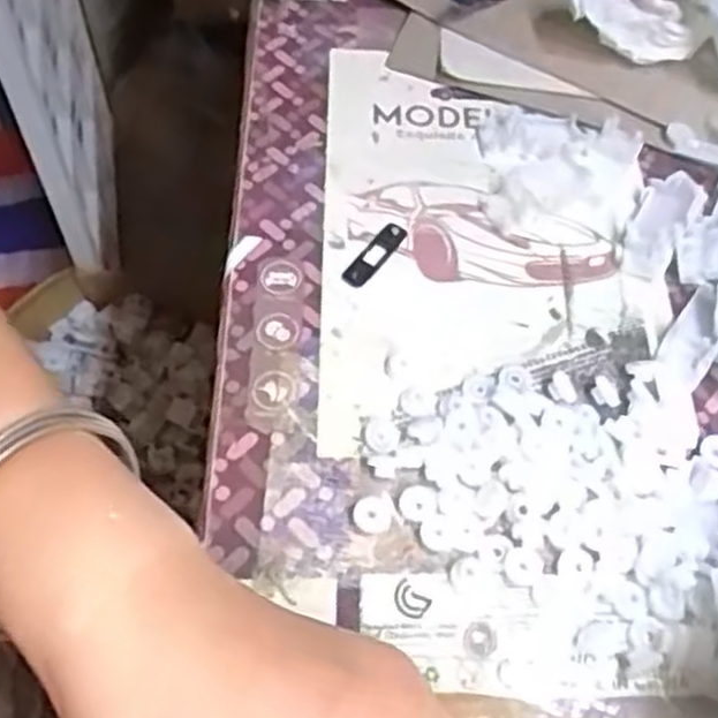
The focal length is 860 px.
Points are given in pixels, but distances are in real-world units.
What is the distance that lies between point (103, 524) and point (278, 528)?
0.08 meters

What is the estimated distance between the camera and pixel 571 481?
305mm

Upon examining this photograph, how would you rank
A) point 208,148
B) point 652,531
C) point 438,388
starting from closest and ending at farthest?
point 652,531 < point 438,388 < point 208,148

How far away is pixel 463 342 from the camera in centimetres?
33.8

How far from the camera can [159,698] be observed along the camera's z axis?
8.20 inches

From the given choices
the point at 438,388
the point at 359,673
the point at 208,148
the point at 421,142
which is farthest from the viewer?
the point at 208,148

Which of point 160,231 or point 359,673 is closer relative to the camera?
point 359,673

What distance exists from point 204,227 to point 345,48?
100.6cm

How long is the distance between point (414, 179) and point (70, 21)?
2.716ft

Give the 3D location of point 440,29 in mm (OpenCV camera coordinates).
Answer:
(41, -166, 425)

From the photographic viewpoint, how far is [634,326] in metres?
0.35

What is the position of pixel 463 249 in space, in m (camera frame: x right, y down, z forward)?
(0.045, -0.047, 0.365)

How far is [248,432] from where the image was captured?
0.32 metres

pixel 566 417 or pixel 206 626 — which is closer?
pixel 206 626

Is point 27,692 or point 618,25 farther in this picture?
point 618,25

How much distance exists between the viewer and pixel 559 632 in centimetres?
28.8

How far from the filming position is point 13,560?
22.7cm

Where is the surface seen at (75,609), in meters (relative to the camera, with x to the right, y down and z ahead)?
(-0.069, 0.061, 0.217)

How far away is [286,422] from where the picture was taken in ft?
1.05

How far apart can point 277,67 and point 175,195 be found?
1021 millimetres

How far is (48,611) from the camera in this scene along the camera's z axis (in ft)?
0.72

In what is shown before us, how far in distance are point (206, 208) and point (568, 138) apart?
3.454 ft

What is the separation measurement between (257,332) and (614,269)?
153 millimetres
